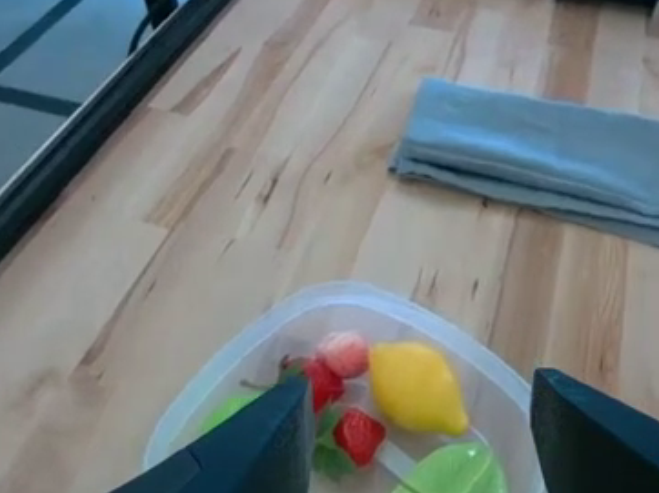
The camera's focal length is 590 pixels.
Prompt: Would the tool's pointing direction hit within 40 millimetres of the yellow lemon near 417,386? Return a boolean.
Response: false

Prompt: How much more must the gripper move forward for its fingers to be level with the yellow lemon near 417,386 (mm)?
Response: approx. 165 millimetres

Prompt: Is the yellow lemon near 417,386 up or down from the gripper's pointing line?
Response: down

